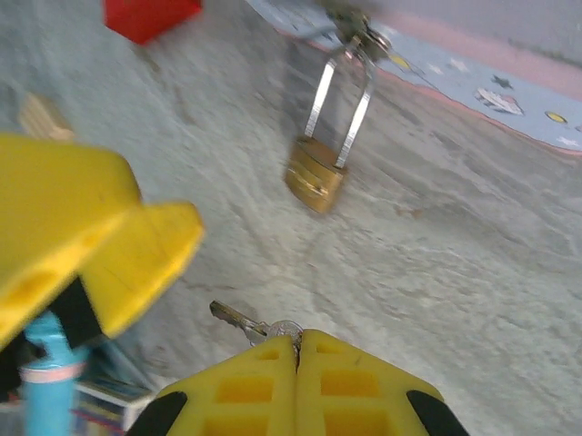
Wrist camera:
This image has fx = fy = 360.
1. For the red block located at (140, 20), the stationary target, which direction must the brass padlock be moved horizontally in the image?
left
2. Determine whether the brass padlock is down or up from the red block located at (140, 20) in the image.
down
